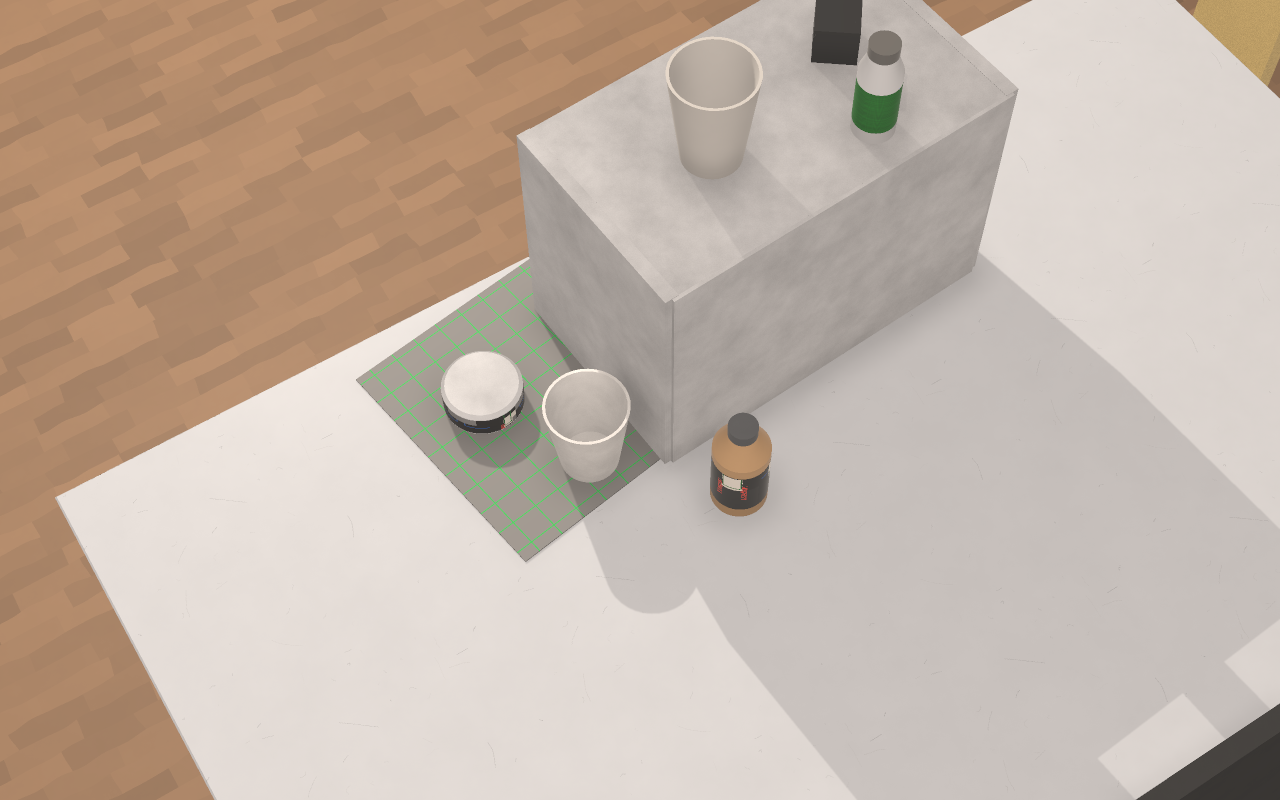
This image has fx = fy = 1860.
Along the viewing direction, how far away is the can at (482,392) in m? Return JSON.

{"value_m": 1.91}

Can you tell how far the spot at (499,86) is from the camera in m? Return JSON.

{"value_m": 3.34}

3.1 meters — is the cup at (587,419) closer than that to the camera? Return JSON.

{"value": true}

